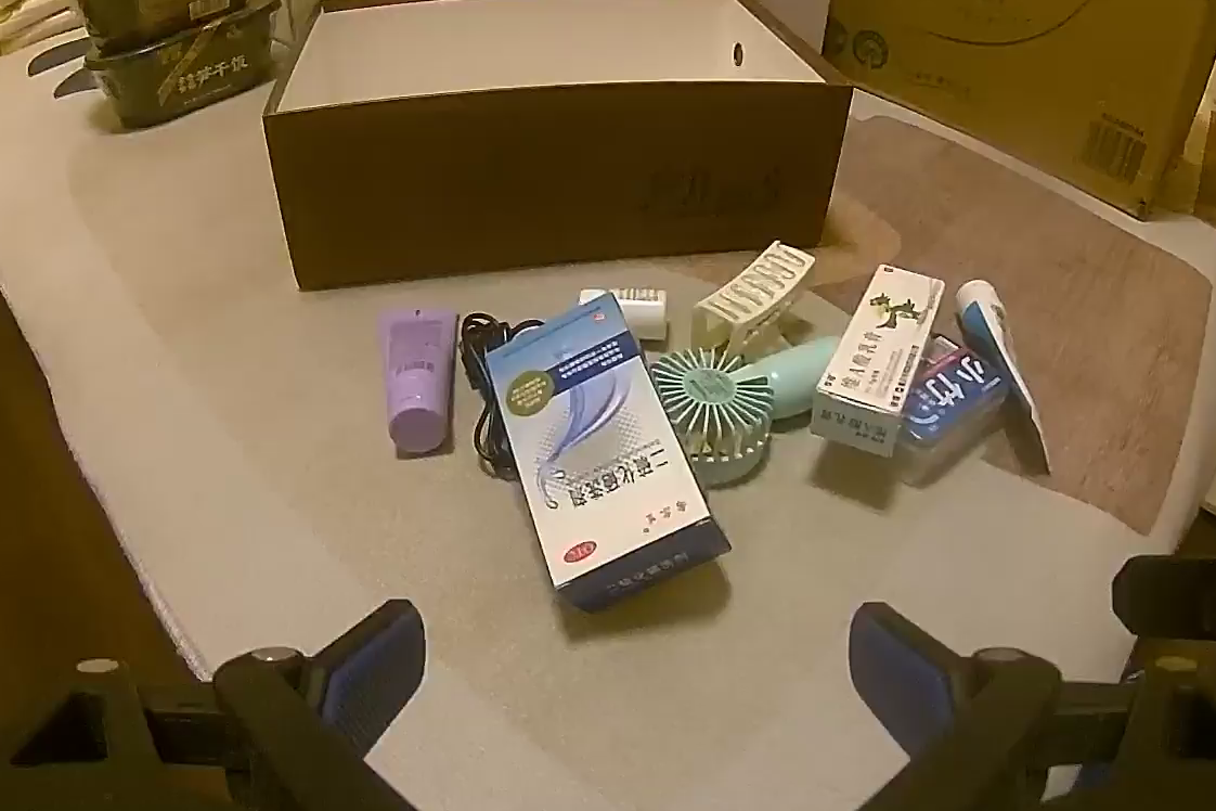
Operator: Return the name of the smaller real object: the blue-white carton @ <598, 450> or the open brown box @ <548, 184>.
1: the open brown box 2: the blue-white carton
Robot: 2: the blue-white carton
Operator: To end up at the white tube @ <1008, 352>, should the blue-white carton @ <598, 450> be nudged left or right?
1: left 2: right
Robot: 2: right
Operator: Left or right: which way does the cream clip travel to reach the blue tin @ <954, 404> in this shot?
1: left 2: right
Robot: 2: right
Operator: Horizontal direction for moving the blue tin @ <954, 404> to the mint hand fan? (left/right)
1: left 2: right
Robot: 1: left
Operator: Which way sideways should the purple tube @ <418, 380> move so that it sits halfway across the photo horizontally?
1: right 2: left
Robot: 1: right
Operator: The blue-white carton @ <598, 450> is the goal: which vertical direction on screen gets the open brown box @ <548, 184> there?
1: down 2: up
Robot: 1: down
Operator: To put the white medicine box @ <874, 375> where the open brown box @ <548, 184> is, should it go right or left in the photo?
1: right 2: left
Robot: 2: left
